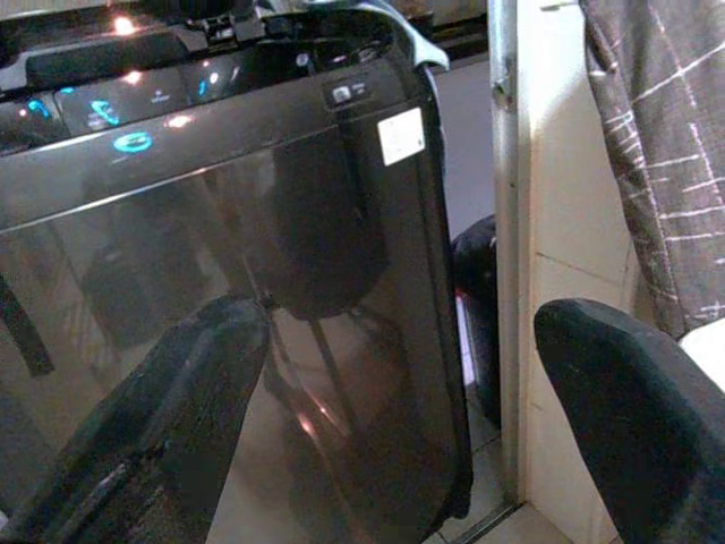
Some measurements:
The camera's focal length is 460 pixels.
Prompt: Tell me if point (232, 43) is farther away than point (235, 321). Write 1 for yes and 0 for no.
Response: 1

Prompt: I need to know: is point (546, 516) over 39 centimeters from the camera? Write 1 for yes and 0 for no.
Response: 1

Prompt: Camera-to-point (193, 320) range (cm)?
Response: 8.4

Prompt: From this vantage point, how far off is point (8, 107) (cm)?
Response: 60.8

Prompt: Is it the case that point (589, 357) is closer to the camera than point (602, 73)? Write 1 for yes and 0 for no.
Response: 1

